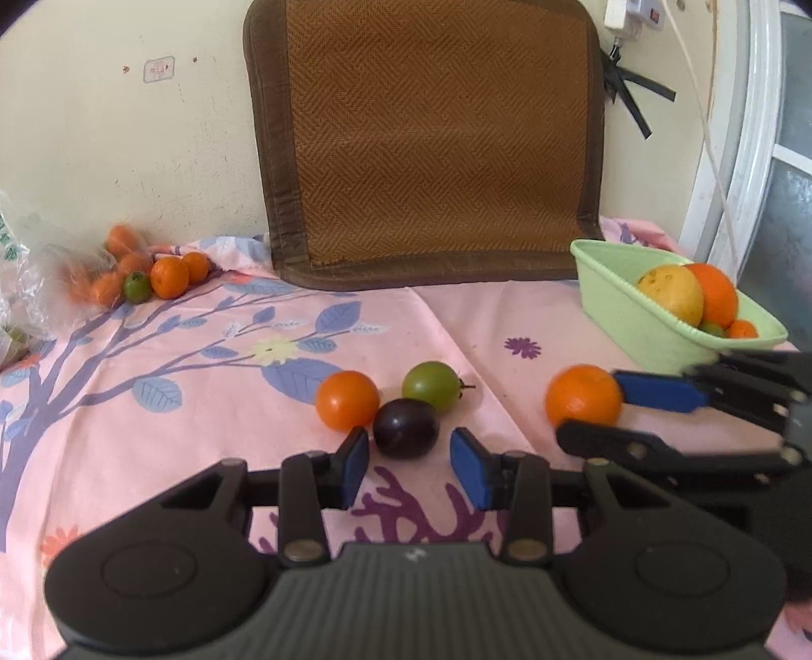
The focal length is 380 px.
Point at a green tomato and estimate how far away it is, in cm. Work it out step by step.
Position in the image: (435, 384)
Opposite edges: (408, 373), (459, 396)
Apparent size = √((459 − 408)² + (396 − 373)²) = 56 px
Physical size ≈ 2.7 cm
Depth = focal length × physical size ÷ apparent size = 380 × 2.7 ÷ 56 = 18.3 cm
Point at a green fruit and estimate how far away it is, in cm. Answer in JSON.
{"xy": [136, 285], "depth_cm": 26.0}
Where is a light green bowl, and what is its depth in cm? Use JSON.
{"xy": [661, 342], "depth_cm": 20.7}
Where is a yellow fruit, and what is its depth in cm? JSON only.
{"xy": [672, 285], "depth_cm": 22.7}
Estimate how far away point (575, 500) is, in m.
0.090
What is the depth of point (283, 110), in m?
0.284
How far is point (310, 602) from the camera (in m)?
0.046
